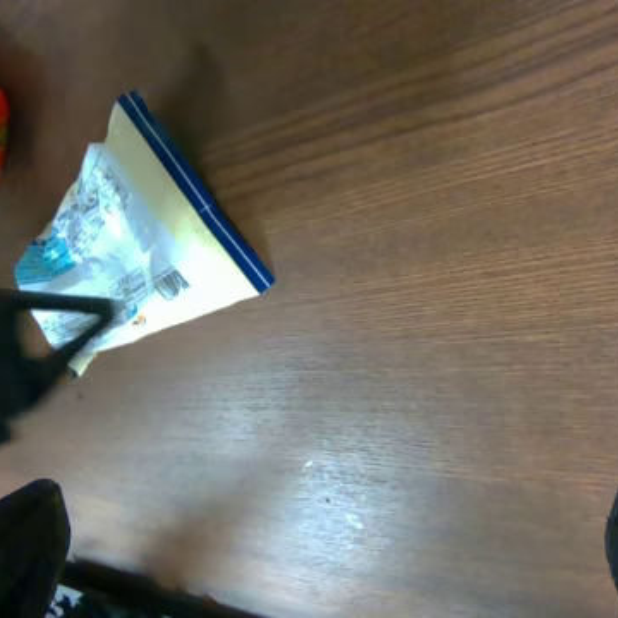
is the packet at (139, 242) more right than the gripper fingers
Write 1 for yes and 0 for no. 0
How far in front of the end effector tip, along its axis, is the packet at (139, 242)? 27.2 cm
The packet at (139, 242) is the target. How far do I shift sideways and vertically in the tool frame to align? 12.8 cm to the left; 4.0 cm down
